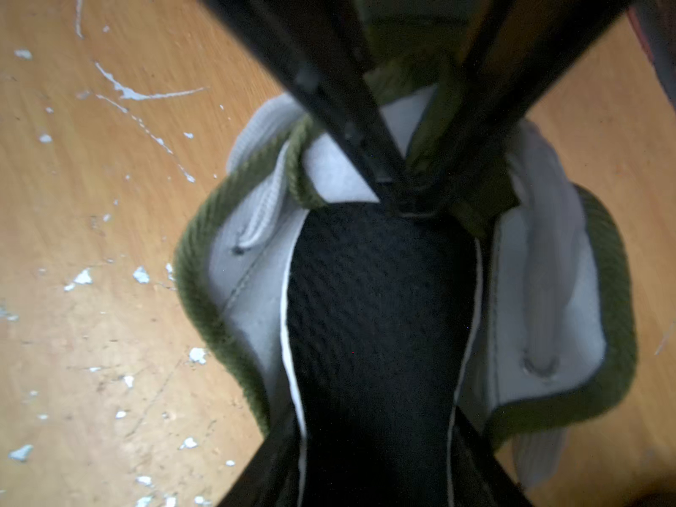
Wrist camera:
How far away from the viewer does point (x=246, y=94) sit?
Approx. 19 cm.
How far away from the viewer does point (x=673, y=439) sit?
Approx. 20 cm.
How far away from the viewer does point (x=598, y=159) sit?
Approx. 23 cm.
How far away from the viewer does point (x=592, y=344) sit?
Approx. 7 cm.
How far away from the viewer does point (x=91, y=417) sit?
Approx. 15 cm.
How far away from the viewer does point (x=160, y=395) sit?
Approx. 16 cm.
